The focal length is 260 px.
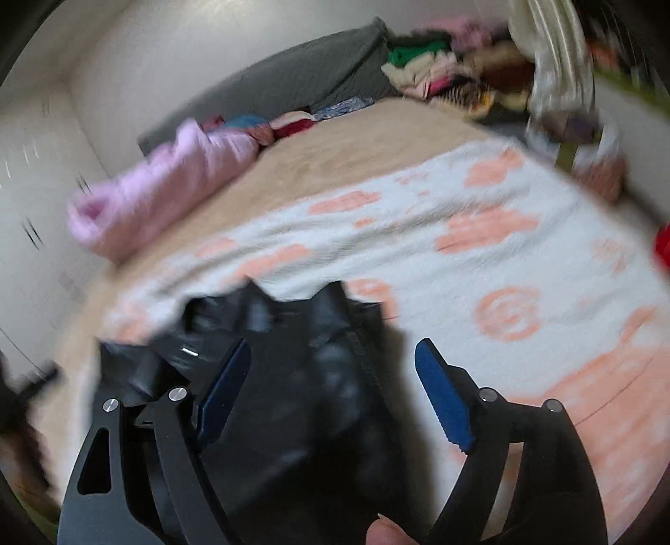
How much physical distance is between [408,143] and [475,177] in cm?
30.6

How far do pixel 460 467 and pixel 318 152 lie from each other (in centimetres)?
90.7

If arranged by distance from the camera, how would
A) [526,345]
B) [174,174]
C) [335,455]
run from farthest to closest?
1. [174,174]
2. [526,345]
3. [335,455]

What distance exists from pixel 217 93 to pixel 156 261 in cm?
154.9

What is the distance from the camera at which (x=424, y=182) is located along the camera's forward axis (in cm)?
42.1

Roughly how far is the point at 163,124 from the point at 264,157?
1334 millimetres

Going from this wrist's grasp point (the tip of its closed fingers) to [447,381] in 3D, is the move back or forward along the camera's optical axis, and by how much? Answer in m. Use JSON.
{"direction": "back", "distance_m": 0.050}

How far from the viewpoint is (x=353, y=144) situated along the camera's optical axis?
0.760 m

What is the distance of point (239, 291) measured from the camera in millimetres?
354

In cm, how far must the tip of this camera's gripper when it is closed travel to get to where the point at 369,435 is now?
7.1

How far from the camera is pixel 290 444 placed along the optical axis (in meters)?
0.149

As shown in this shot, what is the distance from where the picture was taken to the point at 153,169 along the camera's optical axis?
0.755m

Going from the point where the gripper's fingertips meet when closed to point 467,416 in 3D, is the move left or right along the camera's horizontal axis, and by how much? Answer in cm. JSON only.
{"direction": "right", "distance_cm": 4.0}

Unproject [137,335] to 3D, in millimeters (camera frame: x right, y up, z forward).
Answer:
(-390, -121, 393)

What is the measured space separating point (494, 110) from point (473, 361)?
1.408 metres

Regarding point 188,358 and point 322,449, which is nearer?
point 322,449

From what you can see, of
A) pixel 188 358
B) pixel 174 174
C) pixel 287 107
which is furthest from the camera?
pixel 287 107

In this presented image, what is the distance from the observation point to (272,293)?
0.339 meters

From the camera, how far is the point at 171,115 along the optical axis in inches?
59.76

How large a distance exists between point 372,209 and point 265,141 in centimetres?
111.2

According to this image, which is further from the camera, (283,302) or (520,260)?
(283,302)

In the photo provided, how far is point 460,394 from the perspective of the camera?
0.232 feet

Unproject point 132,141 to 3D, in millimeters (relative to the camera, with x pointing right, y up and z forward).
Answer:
(-1928, 1286, 1643)

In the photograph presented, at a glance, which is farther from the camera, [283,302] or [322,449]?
[283,302]

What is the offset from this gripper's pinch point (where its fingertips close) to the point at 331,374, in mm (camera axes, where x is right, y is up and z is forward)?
(-3, -37, 52)

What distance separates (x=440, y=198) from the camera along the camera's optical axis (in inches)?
13.81

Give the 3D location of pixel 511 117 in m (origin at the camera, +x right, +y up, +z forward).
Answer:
(0.962, 0.852, 0.937)
